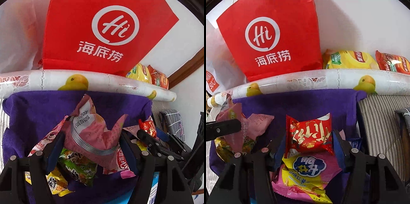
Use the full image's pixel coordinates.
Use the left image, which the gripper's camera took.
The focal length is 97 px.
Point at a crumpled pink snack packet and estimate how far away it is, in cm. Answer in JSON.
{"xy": [93, 133], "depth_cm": 8.6}
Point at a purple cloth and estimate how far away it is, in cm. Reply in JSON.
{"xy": [38, 113], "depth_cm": 15.4}
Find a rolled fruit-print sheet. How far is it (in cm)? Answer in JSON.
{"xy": [77, 81], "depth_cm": 15.8}
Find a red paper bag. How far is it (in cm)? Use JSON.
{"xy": [101, 31], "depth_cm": 12.3}
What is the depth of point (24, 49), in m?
0.12
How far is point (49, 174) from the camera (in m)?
0.09
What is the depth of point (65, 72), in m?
0.15
